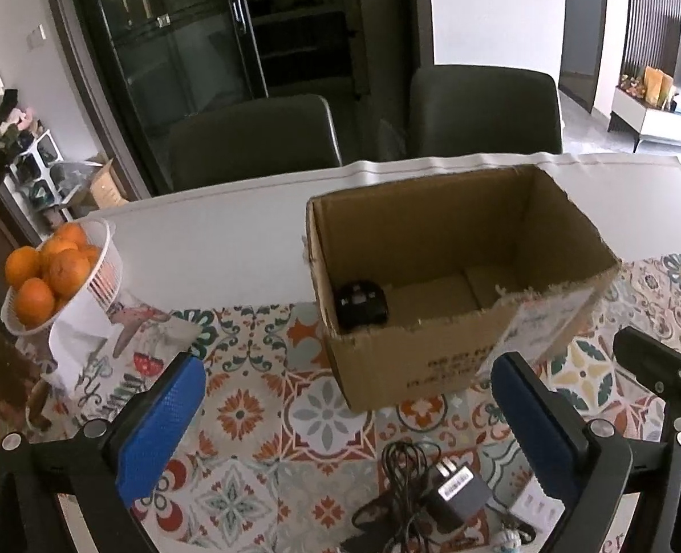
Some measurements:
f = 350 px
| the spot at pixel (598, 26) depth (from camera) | 191.8 centimetres |
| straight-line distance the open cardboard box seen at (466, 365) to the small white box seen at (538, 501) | 15.1 centimetres |
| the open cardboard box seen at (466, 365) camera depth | 27.4 centimetres |
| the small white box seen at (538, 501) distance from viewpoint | 22.4 centimetres |
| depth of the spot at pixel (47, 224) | 142.7 centimetres |
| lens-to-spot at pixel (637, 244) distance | 40.2 centimetres |
